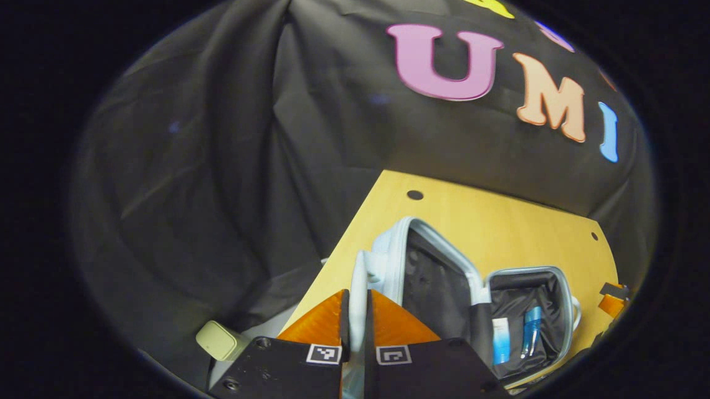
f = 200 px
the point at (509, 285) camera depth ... 26.4 centimetres
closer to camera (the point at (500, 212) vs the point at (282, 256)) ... The point at (500, 212)
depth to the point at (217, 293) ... 58.2 centimetres
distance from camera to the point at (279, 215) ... 79.5 centimetres
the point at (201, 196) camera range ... 46.3 centimetres
